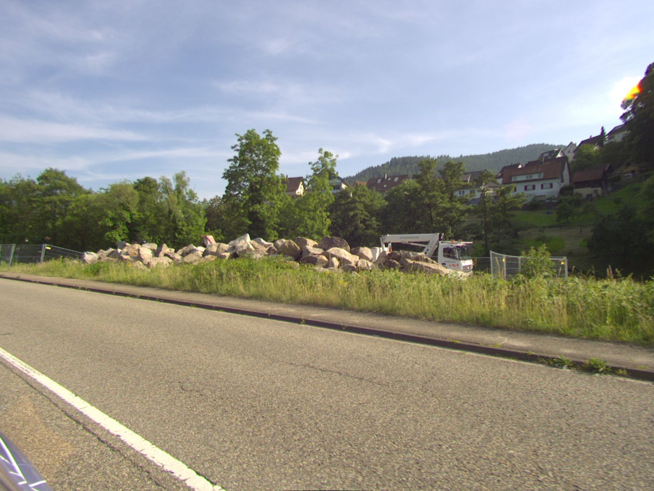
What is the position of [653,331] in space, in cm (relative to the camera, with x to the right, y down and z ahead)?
(458, 116, 570)

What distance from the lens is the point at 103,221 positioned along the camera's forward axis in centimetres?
4618

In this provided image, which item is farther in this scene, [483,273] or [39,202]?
[39,202]

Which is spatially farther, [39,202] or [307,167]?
[39,202]

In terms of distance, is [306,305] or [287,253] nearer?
[306,305]

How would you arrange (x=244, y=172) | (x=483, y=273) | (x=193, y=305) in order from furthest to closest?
1. (x=244, y=172)
2. (x=193, y=305)
3. (x=483, y=273)

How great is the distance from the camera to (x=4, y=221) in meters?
61.2

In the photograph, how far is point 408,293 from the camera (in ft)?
28.6

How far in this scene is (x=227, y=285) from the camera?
1246cm

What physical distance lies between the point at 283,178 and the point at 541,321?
38304 millimetres

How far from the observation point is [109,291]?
1470 cm

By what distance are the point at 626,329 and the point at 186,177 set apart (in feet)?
168

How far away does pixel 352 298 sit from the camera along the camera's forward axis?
9218 millimetres

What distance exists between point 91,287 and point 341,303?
12326 millimetres

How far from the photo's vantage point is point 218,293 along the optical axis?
39.9 feet

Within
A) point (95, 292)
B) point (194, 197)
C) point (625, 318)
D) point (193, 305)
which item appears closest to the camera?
point (625, 318)

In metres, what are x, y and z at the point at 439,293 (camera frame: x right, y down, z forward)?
(2.20, 0.92, 7.96)

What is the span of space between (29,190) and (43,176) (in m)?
2.88

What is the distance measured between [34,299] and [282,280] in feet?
28.5

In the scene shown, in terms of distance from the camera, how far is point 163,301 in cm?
1134

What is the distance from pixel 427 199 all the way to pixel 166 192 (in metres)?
41.1

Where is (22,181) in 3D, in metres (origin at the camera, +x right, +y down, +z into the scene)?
(-43.76, -8.93, 58.73)

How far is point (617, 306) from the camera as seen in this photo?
6535mm
